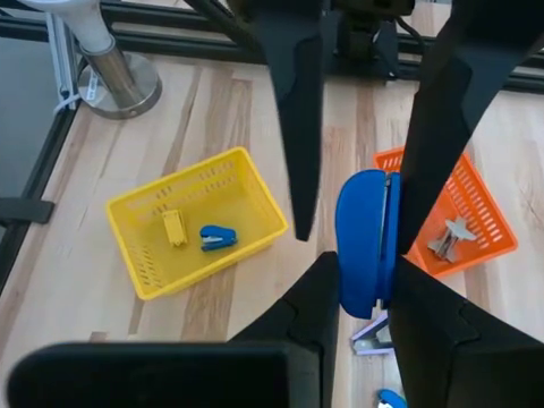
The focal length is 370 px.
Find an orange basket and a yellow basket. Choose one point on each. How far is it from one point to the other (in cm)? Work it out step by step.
Orange basket: pixel (465, 202), depth ≈ 44.6 cm
Yellow basket: pixel (218, 192), depth ≈ 43.7 cm
Gap across the image ≈ 29.7 cm
Depth gap = 44.6 − 43.7 = 0.9 cm
Total distance = √(gap across the image² + depth gap²) = √(29.7² + 0.9²) = 29.7 cm
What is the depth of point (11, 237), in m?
0.398
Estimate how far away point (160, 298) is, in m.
0.387
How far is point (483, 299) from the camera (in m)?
0.421
